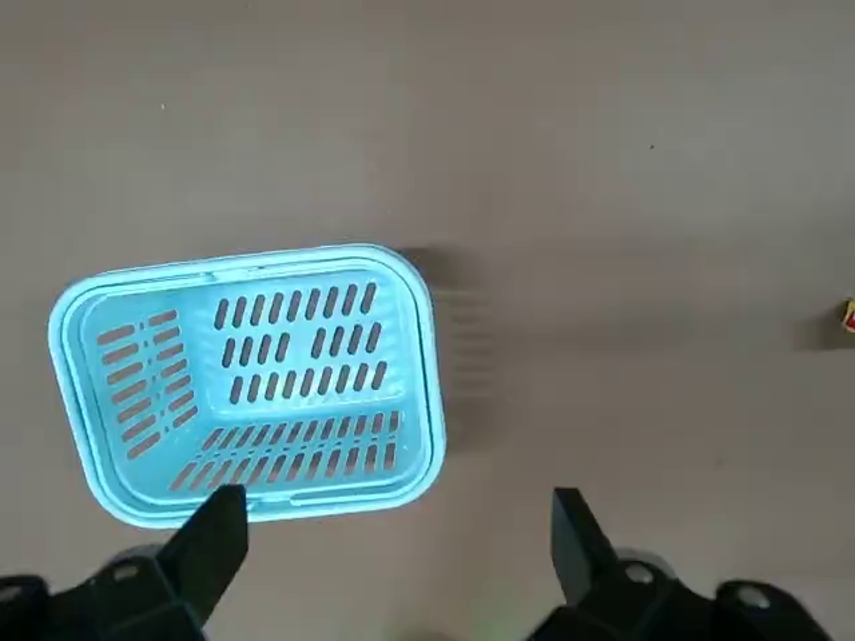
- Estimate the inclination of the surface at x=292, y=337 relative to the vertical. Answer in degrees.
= 86
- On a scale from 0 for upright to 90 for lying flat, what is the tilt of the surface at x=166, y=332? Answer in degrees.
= 6
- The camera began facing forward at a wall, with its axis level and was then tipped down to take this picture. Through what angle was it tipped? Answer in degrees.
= 78
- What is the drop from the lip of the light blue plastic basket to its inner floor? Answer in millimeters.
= 178
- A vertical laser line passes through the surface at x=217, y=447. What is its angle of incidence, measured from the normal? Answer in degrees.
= 86
